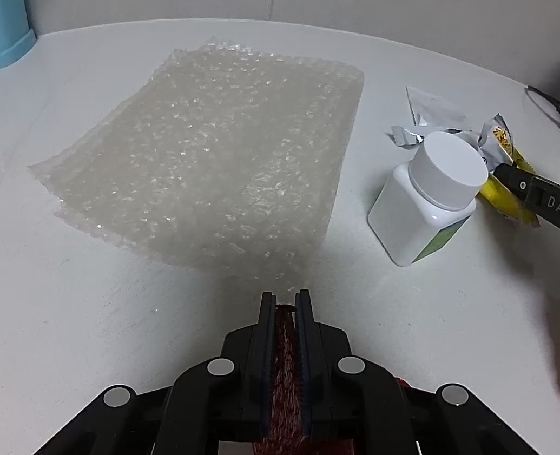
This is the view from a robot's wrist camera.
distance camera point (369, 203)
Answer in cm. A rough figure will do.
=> about 20 centimetres
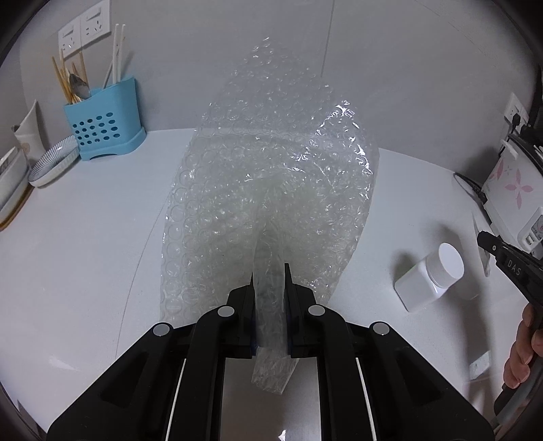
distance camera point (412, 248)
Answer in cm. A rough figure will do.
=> about 21 centimetres
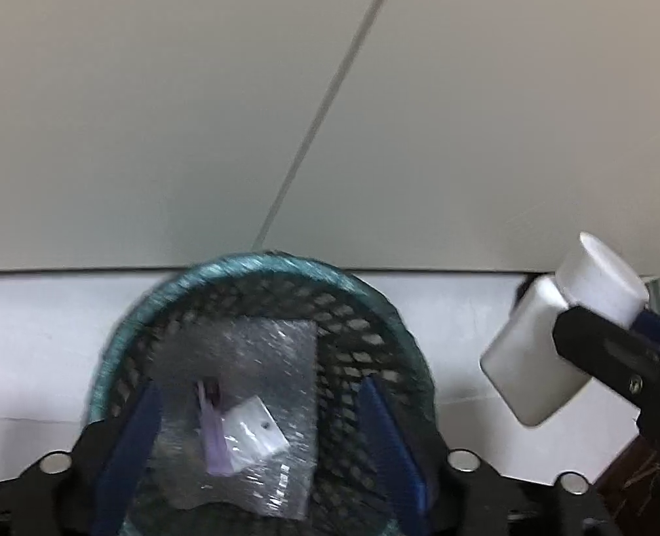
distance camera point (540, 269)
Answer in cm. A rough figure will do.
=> about 64 centimetres
